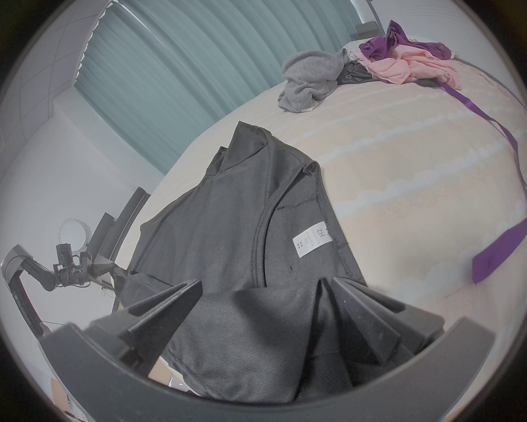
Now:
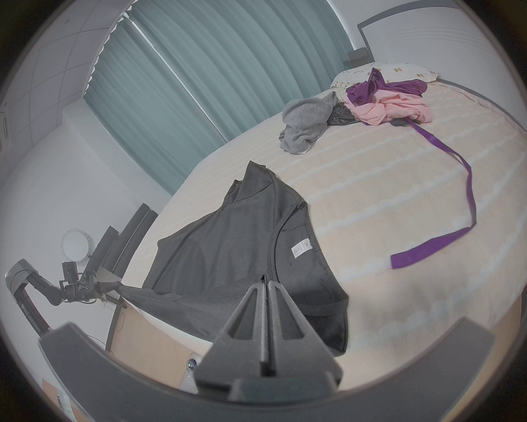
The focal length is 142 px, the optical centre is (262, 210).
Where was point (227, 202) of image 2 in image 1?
[209, 175]
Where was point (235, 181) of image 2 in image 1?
[221, 148]
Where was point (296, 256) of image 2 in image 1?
[301, 254]
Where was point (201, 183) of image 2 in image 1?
[190, 160]
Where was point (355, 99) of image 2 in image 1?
[371, 54]
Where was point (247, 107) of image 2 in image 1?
[245, 80]
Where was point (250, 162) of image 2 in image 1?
[239, 123]
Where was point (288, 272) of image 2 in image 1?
[285, 281]
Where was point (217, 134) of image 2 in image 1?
[213, 110]
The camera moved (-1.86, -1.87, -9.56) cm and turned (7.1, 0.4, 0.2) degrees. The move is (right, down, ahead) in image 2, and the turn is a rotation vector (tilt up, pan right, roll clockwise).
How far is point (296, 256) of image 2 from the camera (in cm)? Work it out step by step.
Same point in image 1: (301, 254)
Lens distortion: small
Without the rotation = (301, 254) rotated by (-7.1, -0.4, -0.2) degrees = (302, 274)
Shift in y = 274 - 256 = 18 px
Pixels from centre = 274 - 210 = 64 px
Depth = (focal length × move down - pixels from centre × move ahead) / shift = (142 × (-1.87) - 64 × (-9.56)) / 18 = (-265.54 - (-611.84)) / 18 = 346.3 / 18 = 19.2 cm
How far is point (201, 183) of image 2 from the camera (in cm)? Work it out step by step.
Same point in image 1: (190, 160)
Lens distortion: too large to triangulate
Depth ≈ 79.7 cm
